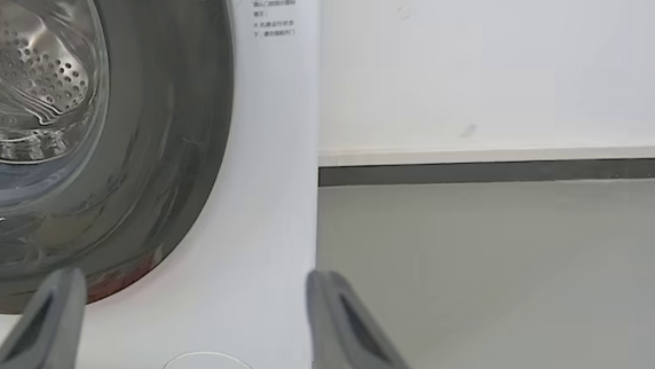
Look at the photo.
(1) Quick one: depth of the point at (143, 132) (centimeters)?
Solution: Around 42.1 cm.
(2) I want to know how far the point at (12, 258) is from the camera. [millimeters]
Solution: About 473 mm from the camera.
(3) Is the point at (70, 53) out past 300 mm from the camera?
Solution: yes
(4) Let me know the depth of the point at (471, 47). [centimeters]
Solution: I'd say 108.1 cm.
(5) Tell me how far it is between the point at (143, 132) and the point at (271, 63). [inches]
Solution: Straight line: 4.2 in.
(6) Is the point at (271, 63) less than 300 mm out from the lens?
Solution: no
